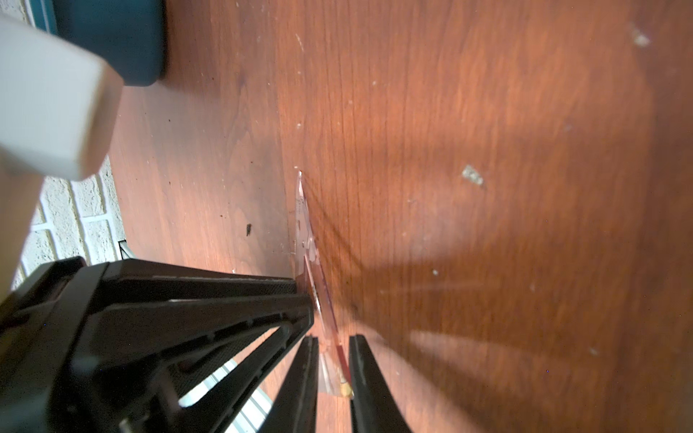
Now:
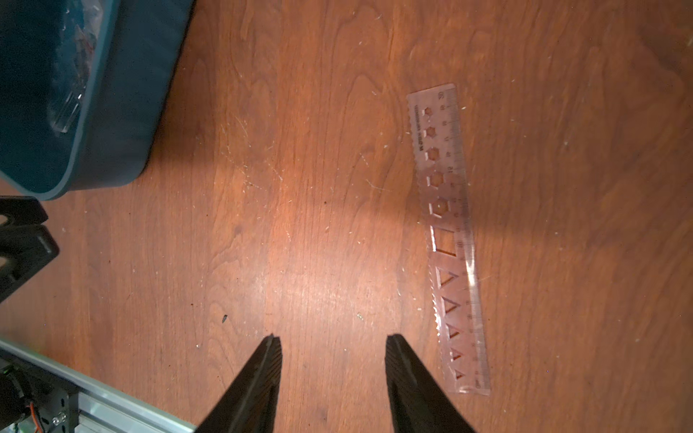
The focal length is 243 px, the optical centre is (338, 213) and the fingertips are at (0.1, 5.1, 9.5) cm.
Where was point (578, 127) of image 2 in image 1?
out of view
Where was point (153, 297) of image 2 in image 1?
[196, 214]
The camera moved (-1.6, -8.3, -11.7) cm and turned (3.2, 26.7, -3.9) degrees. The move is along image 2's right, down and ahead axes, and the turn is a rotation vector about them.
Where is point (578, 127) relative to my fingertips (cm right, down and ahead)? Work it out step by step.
Match in image 1: out of view, so can't triangulate
Depth by eye ≈ 15.1 cm
Right of the camera ≈ 15.0 cm
Down from the camera ≈ -5.0 cm
From the fingertips = (right, down, depth) - fingertips = (15.0, -5.0, 15.1) - (0.1, 5.1, 9.5) = (14.9, -10.1, 5.6) cm
Between the fingers? no
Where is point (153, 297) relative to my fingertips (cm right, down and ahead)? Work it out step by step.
Match in image 1: (196, 214)
Lens distortion: small
With the camera's turn undone = (196, 214) rotated by (-3.2, -26.7, 3.9) degrees = (-36, 212)
Disparity in x = -36 - 153 = -189 px
Pixels from centre = -36 - 338 = -374 px
Depth = (focal length · move right - pixels from centre · move ahead) / disparity = (243 · (-1.6) - (-374) · (-11.7)) / (-189) = (-388.8 - 4375.8) / (-189) = -4764.6 / (-189) = 25.2 cm
Right of the camera ≈ -19.2 cm
Down from the camera ≈ 8.1 cm
From the fingertips = (right, down, depth) - fingertips = (-19.2, 8.1, 25.2) - (0.1, 5.1, 9.5) = (-19.3, 3.0, 15.7) cm
Between the fingers? no
